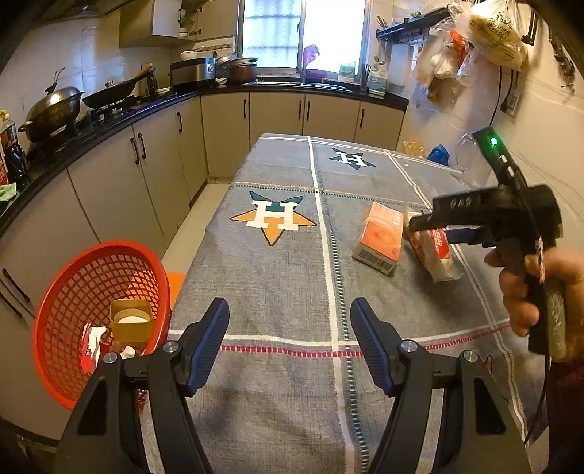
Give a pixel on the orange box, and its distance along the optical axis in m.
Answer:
(381, 237), 0.234 m

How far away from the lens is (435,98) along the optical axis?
81.5 cm

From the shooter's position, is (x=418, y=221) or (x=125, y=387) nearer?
(x=125, y=387)

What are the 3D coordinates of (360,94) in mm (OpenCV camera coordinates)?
(476, -1018, 1238)

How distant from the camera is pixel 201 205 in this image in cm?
149.8

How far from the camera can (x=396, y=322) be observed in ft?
0.607

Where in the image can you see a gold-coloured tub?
(130, 321)

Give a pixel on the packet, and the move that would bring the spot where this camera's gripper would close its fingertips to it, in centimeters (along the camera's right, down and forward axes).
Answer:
(436, 252), offset (16.4, -2.4, 8.3)

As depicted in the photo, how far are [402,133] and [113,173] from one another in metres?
1.695

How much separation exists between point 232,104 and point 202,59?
0.424m

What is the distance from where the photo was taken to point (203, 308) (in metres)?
0.180

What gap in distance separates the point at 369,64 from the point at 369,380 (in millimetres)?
2119

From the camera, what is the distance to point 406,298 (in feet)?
0.676

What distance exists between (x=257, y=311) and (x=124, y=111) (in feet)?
3.924

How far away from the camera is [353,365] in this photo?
15.4cm

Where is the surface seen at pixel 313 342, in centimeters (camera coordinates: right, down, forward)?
(1.9, 8.1, 17.0)

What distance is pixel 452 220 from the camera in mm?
168

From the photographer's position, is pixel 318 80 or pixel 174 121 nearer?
pixel 174 121

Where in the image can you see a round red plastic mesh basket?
(73, 292)

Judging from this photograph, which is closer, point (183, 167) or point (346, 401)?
point (346, 401)

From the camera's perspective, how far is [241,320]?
0.578 feet
